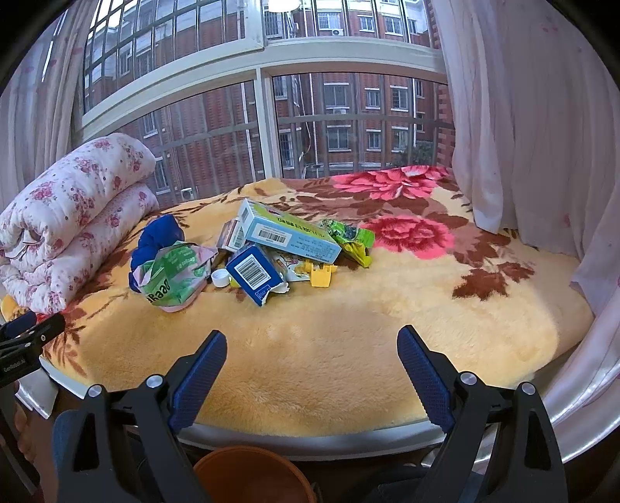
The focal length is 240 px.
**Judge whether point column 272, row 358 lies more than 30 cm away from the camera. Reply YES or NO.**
NO

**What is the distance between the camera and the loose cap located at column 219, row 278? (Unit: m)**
0.353 m

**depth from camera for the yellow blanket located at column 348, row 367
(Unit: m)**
0.213 m

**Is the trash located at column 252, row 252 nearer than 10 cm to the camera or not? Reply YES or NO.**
NO

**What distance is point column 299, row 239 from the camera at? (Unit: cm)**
31.2 cm

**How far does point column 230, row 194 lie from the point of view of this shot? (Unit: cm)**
70.8 cm

